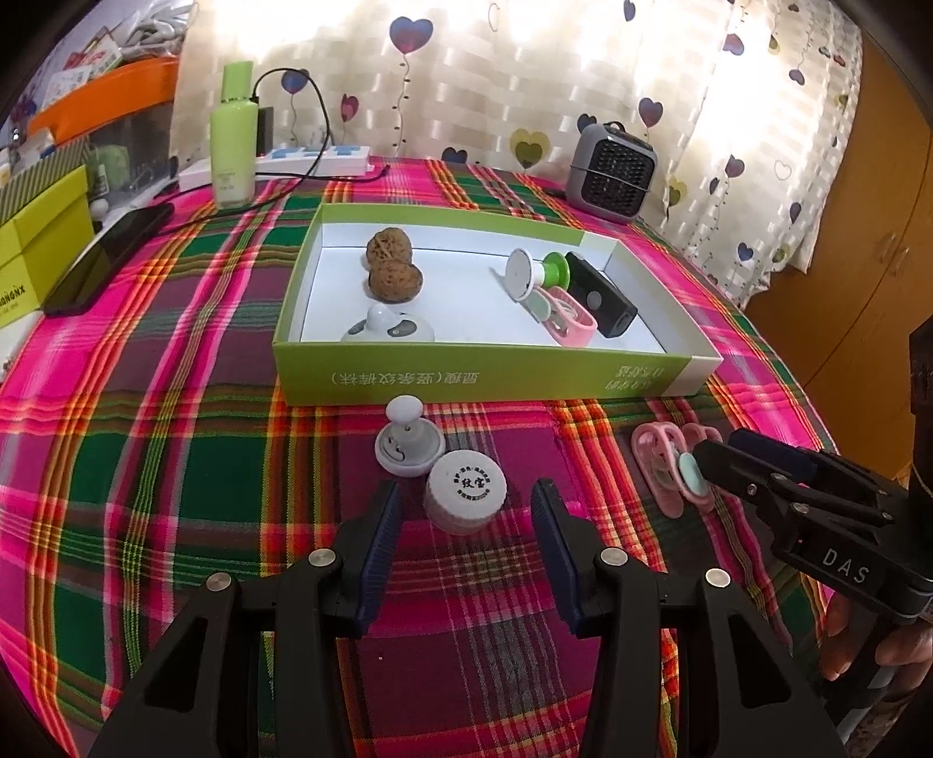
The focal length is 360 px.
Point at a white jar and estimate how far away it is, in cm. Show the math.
Pixel: (465, 498)
Edges: (431, 471), (497, 513)
Size in pixels = sqrt((497 - 431)^2 + (513 - 471)^2) = 78 px
Real size: about 2.6 cm
Depth = focal length * real size / size in pixels = 360 * 2.6 / 78 = 12.0 cm
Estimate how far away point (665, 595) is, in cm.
6.4
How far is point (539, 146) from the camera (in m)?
0.491
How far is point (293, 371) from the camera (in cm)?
12.3
